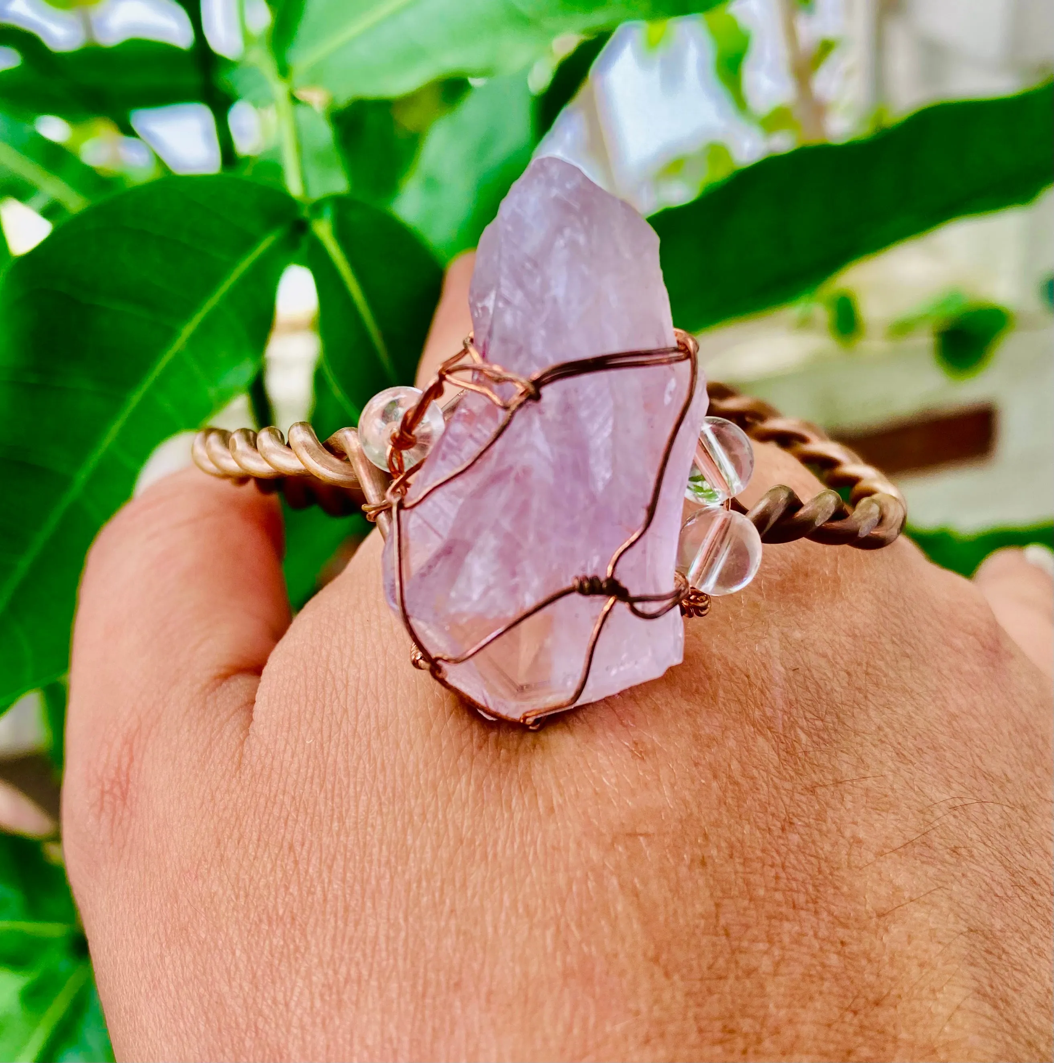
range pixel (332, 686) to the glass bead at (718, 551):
1.5 inches
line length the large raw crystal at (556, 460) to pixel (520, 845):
1.3 inches
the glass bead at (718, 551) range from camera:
4.9 inches
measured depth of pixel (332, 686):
5.1 inches
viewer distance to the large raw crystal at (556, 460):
4.4 inches
